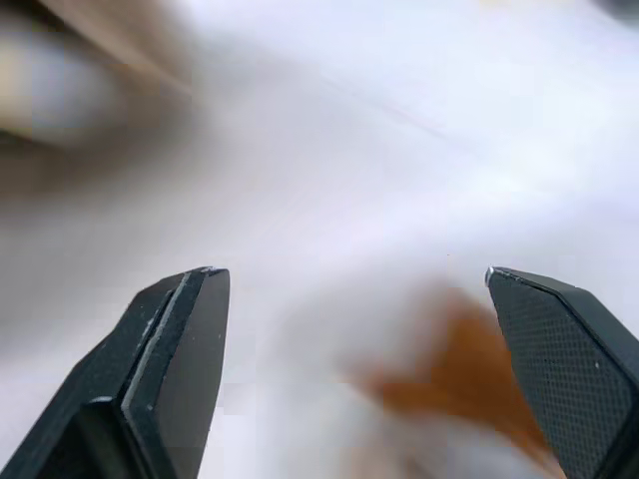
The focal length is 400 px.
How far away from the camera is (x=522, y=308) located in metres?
0.087

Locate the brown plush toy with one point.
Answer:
(459, 374)

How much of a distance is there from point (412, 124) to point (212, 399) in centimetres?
20.4

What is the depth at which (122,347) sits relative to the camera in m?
0.062

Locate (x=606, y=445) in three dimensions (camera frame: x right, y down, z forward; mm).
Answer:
(46, 32, 62)

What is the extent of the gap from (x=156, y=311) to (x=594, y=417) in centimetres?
7.6

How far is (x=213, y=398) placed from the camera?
8.1cm

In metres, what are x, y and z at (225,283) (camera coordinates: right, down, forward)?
(-0.022, 0.011, 0.098)

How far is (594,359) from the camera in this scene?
6.4cm

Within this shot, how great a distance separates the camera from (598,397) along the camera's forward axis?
6.3cm

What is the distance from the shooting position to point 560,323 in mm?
73

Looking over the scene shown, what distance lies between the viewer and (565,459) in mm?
71

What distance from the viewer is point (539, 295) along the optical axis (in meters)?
0.081
